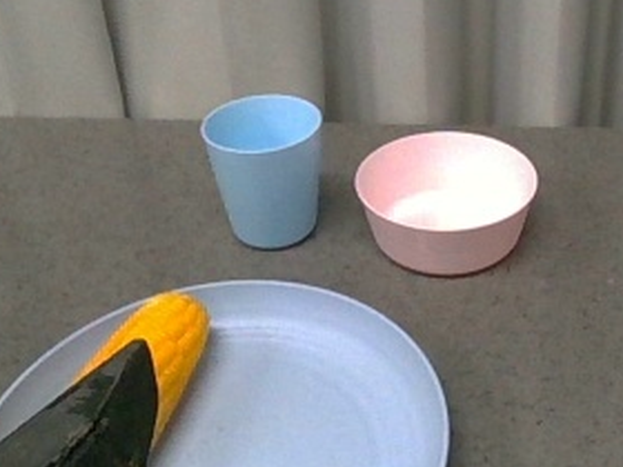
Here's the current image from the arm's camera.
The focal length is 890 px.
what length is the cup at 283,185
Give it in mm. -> 104 mm
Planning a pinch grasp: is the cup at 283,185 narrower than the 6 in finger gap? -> yes
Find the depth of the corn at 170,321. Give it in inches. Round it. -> 18 in
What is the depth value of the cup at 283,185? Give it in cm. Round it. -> 56 cm
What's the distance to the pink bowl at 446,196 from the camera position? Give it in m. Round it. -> 0.64 m
